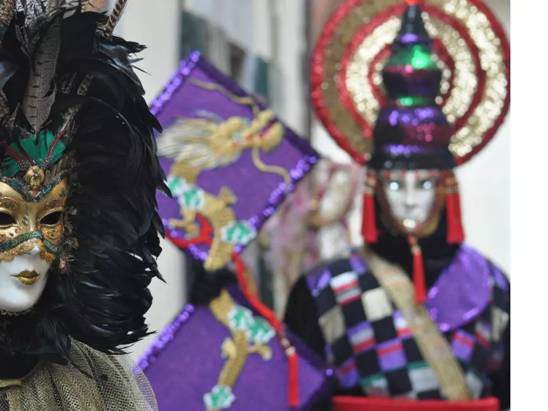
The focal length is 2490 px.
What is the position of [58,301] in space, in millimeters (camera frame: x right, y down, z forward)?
(-292, 130, 3362)

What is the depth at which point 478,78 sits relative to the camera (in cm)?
542

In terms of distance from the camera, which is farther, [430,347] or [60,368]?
[430,347]

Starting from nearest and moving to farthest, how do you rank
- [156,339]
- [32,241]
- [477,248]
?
[32,241], [156,339], [477,248]

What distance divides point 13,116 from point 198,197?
169 centimetres

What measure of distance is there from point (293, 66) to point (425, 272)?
68 centimetres

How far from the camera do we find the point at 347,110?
5.47m

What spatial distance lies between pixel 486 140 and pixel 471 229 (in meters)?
0.28

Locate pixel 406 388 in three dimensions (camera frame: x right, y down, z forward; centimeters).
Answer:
(27, 38, 513)

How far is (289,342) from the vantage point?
16.1 feet

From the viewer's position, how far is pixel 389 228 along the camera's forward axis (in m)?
5.31

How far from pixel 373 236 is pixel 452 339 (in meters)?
0.28

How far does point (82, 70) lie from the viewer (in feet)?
10.8

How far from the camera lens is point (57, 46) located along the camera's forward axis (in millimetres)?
3224

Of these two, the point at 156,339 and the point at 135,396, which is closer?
the point at 135,396

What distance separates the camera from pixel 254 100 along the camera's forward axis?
5.09m

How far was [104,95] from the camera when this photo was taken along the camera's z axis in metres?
3.35

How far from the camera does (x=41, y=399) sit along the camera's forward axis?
339 cm

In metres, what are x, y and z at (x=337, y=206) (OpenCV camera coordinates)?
(0.14, 0.00, 5.65)

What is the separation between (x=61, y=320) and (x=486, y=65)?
2.22 m

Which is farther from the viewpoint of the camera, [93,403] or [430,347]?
[430,347]

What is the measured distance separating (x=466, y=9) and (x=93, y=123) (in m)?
2.22

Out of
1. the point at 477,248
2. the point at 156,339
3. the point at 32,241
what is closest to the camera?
the point at 32,241
